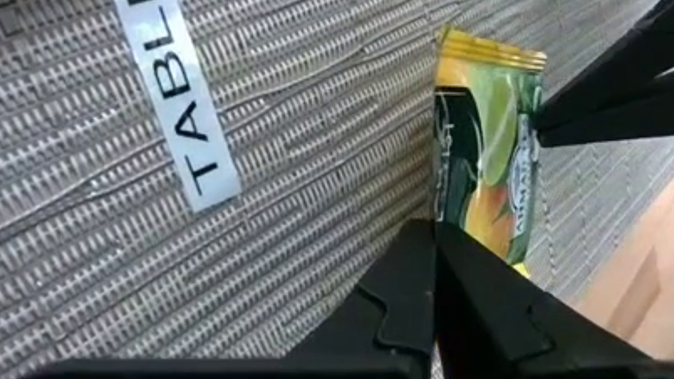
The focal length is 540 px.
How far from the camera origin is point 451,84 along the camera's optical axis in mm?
118

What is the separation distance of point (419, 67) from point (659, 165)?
0.153 m

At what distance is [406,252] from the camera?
8.9cm

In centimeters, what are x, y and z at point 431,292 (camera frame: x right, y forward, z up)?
(1.3, 7.5, -1.4)

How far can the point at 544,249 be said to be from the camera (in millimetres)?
166

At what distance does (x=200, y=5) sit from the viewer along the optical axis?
85mm

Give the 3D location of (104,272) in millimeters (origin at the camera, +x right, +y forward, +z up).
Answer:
(-34, 86, -12)

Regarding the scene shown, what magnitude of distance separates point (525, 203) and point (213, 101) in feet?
0.295

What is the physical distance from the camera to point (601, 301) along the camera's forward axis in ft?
0.665

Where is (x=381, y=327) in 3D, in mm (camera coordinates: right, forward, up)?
(5, 65, -16)

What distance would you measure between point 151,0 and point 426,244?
0.188ft

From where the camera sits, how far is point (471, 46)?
0.397ft

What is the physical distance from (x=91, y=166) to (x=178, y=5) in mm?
27

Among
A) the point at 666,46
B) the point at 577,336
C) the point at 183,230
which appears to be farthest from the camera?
the point at 666,46

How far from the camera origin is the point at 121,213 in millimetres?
85

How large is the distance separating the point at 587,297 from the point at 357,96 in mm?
136

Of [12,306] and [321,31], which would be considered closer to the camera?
[12,306]

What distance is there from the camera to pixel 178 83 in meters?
0.086

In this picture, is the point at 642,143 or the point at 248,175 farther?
the point at 642,143

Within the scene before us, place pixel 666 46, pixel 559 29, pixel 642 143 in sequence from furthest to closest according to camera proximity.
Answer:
1. pixel 642 143
2. pixel 559 29
3. pixel 666 46

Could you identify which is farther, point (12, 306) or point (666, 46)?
point (666, 46)

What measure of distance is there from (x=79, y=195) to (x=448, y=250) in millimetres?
56

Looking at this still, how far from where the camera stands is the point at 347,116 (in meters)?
0.108
